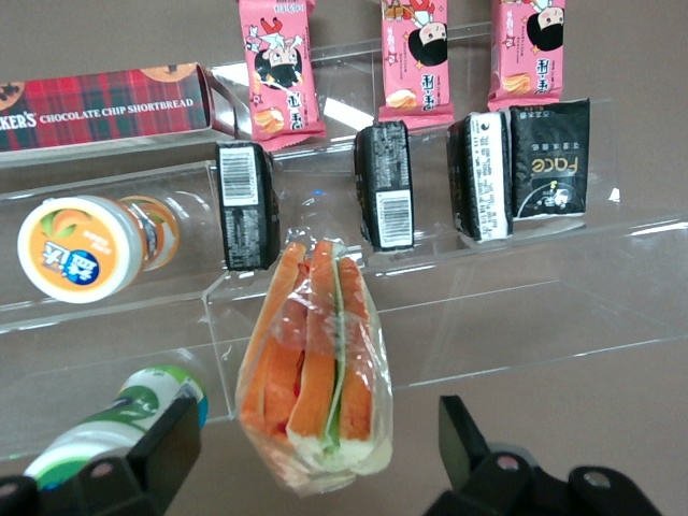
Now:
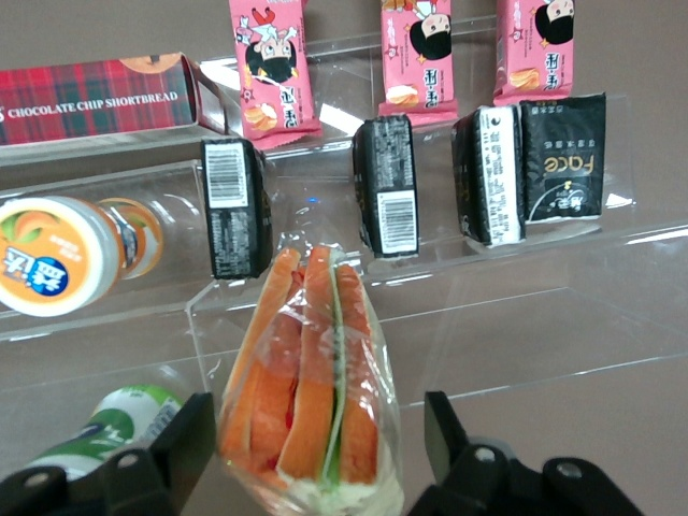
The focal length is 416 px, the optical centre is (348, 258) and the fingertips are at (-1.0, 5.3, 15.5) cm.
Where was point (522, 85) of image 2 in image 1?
[515, 89]
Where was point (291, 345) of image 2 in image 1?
[299, 325]
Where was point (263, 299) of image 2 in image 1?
[273, 288]
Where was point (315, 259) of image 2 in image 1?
[319, 253]
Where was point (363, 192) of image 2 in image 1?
[364, 192]
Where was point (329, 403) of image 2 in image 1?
[331, 375]
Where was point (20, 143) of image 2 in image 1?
[51, 146]
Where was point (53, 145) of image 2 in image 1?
[79, 148]
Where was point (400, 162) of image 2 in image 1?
[397, 164]
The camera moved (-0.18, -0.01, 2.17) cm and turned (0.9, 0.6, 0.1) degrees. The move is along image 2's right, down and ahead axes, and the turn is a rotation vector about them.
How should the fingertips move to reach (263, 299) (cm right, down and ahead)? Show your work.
Same point in image 1: (273, 288)
Lens distortion: small
Corrected for the turn = (273, 288) rotated by (-0.9, -0.6, -0.1) degrees = (268, 295)
Disparity in x = 268 - 263 = 5 px, too small to triangulate
Depth ≈ 17.9 cm
Right of the camera = (x - centre x) × depth / focal length = (263 - 348) × 17.9 / 416 = -3.7 cm
Down from the camera = (y - centre y) × depth / focal length = (299 - 258) × 17.9 / 416 = 1.8 cm
Offset = (right, down, depth) - fingertips = (-3.7, 1.8, 17.9) - (-1.0, 5.3, 15.5) = (-2.7, -3.5, 2.4) cm
If I closed now, would that point be between the fingertips? no
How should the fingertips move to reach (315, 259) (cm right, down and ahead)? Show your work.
Same point in image 1: (319, 253)
Lens distortion: small
Corrected for the turn = (319, 253) rotated by (-0.9, -0.6, -0.1) degrees = (315, 260)
Disparity in y = 260 - 259 = 1 px, too small to triangulate
Depth ≈ 20.2 cm
Right of the camera = (x - centre x) × depth / focal length = (315 - 348) × 20.2 / 416 = -1.6 cm
Down from the camera = (y - centre y) × depth / focal length = (259 - 258) × 20.2 / 416 = 0.0 cm
Offset = (right, down, depth) - fingertips = (-1.6, 0.0, 20.2) - (-1.0, 5.3, 15.5) = (-0.6, -5.3, 4.7) cm
If I closed now, would that point be between the fingertips? no
